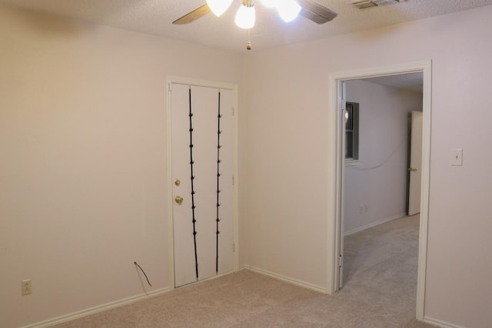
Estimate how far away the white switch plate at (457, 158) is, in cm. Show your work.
Opposite edges: (457, 148), (456, 166)
Real size ≈ 12.8 cm
Size in the image = √((457 − 456)² + (166 − 148)²) = 18 px
Focal length ≈ 380 px
Depth = focal length × real size ÷ size in the image = 380 × 12.8 ÷ 18 = 270.2 cm
